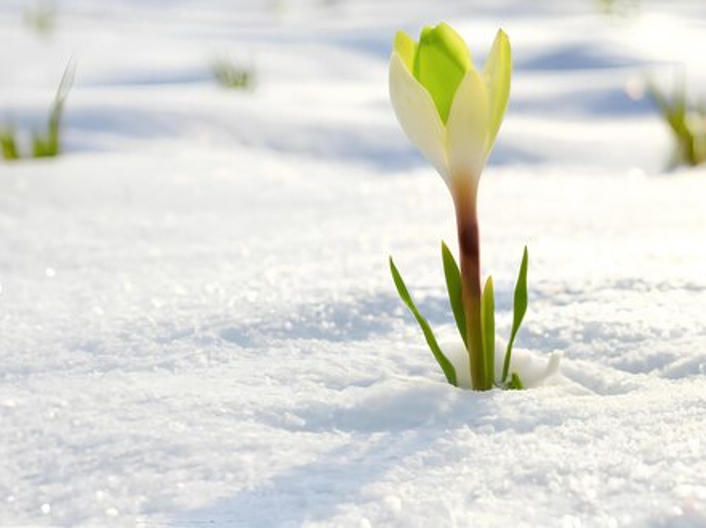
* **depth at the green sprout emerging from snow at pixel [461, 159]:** 66.0 centimetres
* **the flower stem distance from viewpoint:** 66.5 centimetres
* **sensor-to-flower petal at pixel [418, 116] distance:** 65.1 centimetres
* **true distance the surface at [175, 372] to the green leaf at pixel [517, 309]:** 11.7 centimetres
